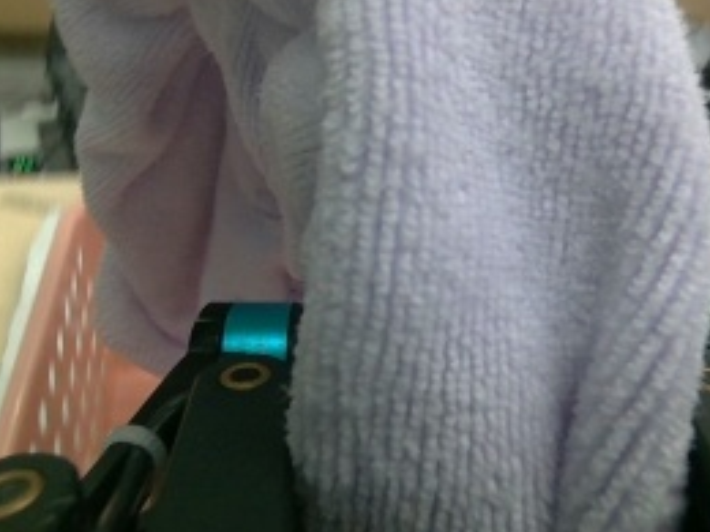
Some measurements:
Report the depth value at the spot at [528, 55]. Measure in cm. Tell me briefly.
Measured from the camera, the spot at [528, 55] is 6.2 centimeters away.
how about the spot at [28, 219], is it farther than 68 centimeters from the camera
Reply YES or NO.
NO
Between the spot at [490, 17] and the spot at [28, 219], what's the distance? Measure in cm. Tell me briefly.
The distance separating the spot at [490, 17] and the spot at [28, 219] is roughly 39.9 centimeters.
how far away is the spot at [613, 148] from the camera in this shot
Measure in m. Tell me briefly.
The camera sees the spot at [613, 148] at a depth of 0.060 meters.
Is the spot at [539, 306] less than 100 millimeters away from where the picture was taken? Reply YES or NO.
YES
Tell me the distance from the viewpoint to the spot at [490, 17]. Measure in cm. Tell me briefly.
The spot at [490, 17] has a depth from the camera of 6.1 centimeters.
